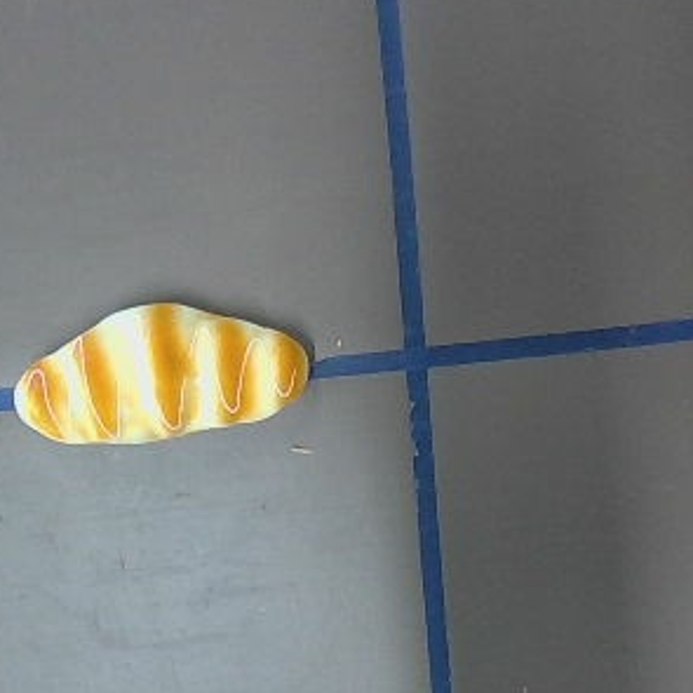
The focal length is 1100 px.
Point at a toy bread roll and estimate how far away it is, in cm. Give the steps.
Pixel: (160, 369)
Edge pixels: (15, 399), (299, 343)
Size in the image = sqrt((299 - 15)^2 + (399 - 343)^2) = 289 px
Actual size ≈ 13.2 cm
Distance from the camera = focal length * actual size / size in the image = 1100 * 13.2 / 289 = 50.2 cm
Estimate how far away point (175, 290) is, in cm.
51.9
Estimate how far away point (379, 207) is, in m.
0.507
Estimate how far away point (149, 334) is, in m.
0.492
